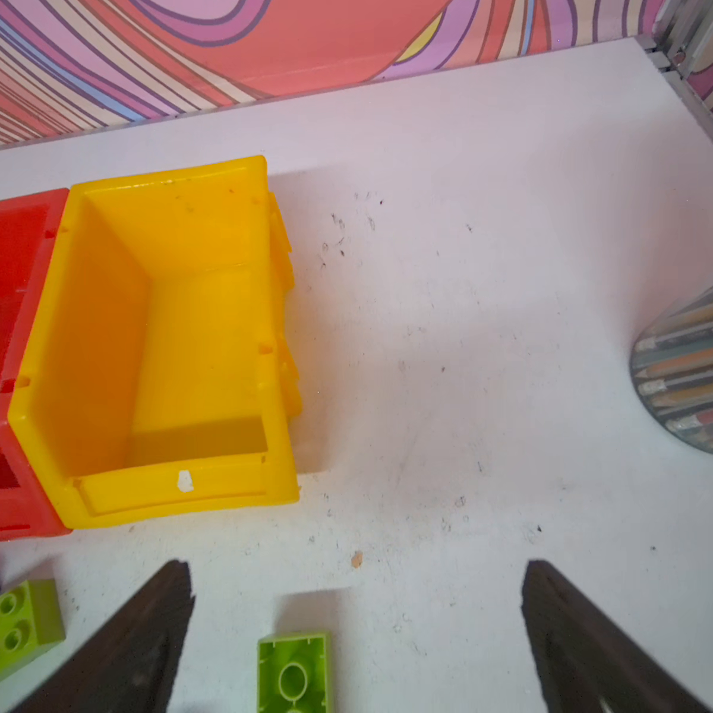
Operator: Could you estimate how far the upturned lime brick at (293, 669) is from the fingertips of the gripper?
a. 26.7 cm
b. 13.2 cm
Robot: b
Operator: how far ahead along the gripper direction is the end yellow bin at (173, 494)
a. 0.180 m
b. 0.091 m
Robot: b
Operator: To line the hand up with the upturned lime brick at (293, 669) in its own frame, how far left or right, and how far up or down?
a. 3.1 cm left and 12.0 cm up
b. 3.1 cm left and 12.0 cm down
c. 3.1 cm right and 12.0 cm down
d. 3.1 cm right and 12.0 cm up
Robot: b
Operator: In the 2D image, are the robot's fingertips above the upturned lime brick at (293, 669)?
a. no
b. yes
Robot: b
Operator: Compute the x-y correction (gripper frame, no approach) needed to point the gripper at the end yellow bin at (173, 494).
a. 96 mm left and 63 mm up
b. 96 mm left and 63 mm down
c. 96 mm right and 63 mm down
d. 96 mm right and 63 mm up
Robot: b
